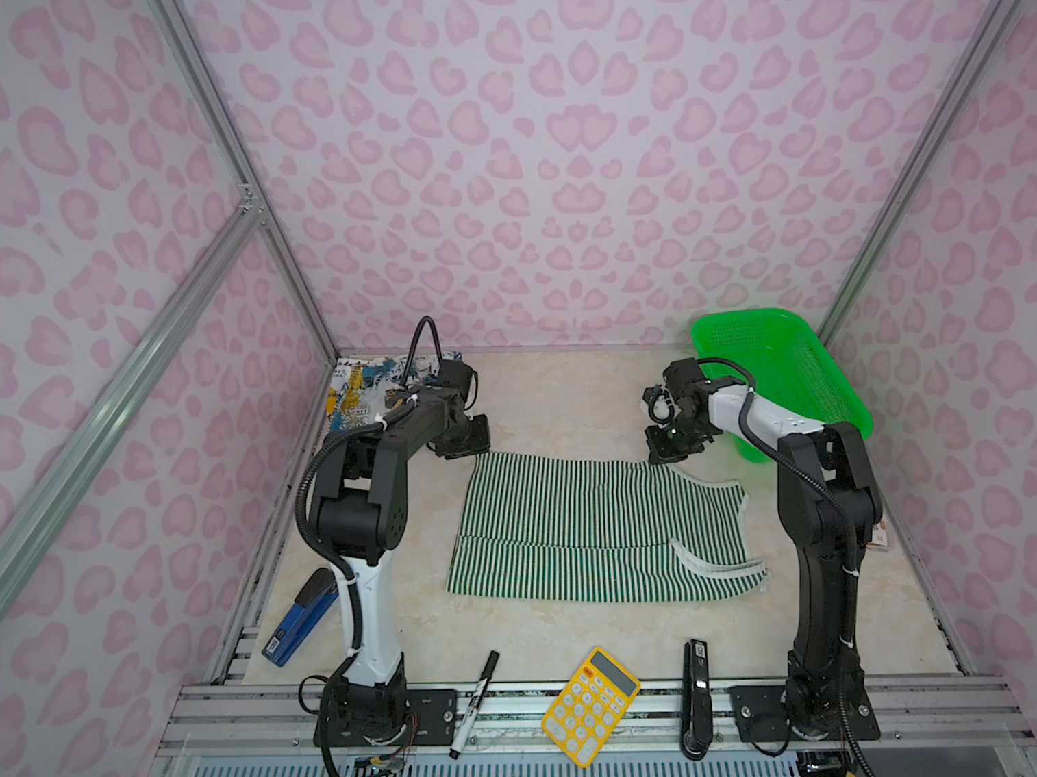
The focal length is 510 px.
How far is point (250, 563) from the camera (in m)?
0.95
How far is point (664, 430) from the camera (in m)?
0.92
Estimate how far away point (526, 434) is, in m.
1.08
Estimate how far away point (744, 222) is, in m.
1.02
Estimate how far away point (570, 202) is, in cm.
98.8
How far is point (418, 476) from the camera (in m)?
1.01
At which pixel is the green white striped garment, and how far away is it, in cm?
(623, 530), 93.4 cm
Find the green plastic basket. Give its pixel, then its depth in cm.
(777, 346), 120.8 cm
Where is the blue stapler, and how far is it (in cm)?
(303, 619), 80.4 cm
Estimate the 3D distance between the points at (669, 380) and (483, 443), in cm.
35.1
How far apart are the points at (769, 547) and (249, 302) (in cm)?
105.9
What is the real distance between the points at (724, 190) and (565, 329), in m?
0.45
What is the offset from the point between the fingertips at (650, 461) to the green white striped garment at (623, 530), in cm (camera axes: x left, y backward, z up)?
6.4, 7.7, -11.6
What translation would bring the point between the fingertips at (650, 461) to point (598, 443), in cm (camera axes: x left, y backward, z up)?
9.6, -5.0, 3.0
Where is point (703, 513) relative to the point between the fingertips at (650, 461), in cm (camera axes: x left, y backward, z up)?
-8.5, 6.2, -8.8
